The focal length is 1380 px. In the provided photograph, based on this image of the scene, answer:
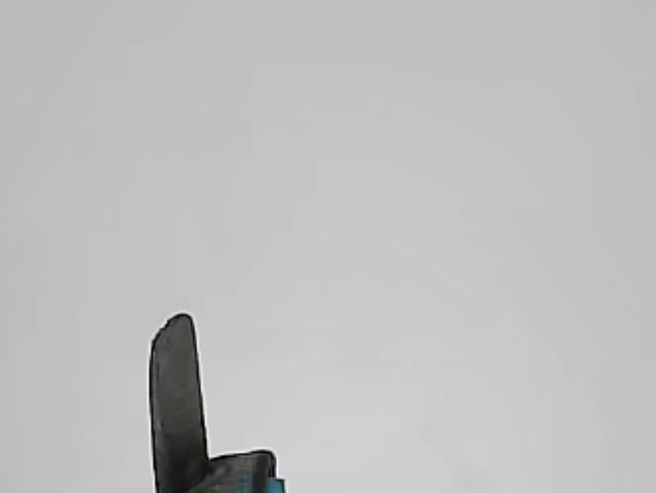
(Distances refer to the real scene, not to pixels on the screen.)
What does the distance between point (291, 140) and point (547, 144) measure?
60mm

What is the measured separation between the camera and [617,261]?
305mm

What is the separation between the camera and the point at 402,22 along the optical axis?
1.089ft

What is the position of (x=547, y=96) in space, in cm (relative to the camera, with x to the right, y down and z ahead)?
(5.2, -3.6, 32.3)

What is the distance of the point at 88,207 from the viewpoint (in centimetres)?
31.4

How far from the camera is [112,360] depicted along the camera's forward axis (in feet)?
0.980

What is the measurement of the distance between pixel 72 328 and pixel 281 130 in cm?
6.8

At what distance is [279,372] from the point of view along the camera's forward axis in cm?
29.7

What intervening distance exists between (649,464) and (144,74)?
0.491 feet

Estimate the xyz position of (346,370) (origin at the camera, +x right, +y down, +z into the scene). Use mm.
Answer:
(4, 27, 297)

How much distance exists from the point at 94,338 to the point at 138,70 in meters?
0.069

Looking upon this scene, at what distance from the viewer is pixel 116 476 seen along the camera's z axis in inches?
11.34

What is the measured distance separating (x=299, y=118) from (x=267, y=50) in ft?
0.067

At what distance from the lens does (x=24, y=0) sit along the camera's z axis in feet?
1.108

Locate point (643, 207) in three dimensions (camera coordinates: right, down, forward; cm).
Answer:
(7.2, -0.9, 31.1)

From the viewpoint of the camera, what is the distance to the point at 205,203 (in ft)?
1.028

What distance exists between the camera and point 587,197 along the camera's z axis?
312 mm
